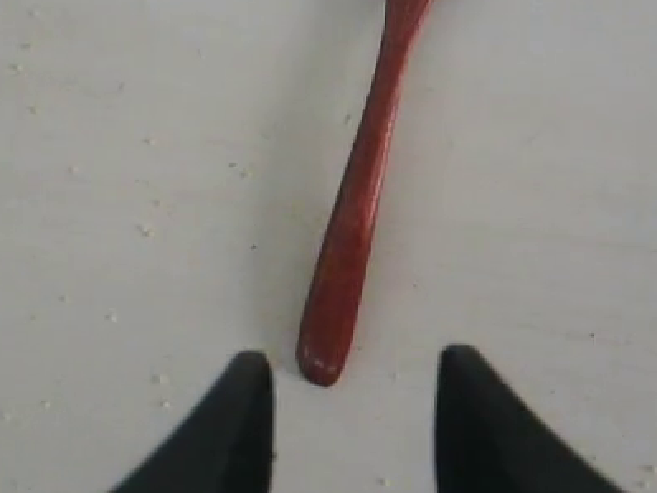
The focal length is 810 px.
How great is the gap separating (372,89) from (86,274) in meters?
0.106

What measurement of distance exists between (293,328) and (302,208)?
36 mm

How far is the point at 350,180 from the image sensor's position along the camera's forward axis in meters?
0.225

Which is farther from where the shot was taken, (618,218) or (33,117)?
(33,117)

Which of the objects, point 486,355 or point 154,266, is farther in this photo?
point 154,266

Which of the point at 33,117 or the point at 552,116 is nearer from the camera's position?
the point at 552,116

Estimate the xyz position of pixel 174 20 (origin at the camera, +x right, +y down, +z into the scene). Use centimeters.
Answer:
(-4.7, -6.9, 24.6)

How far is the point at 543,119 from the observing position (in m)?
0.224

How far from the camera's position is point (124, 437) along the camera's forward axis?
0.840ft

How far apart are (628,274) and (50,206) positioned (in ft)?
0.569

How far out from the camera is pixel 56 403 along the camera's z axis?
0.854 feet

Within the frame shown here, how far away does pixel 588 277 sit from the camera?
22.3cm

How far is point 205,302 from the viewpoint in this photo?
0.814 feet

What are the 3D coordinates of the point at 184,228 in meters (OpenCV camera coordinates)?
(-0.044, -0.006, 0.249)

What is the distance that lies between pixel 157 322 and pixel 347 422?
6.5 centimetres

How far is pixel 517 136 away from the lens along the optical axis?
0.226m

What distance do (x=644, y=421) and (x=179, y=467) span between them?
6.77 inches

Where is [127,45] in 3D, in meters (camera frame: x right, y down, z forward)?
(-0.062, -0.062, 0.250)

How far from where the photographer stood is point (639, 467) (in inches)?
8.79

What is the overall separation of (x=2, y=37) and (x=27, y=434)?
0.125 metres

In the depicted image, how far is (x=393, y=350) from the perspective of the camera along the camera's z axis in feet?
0.775
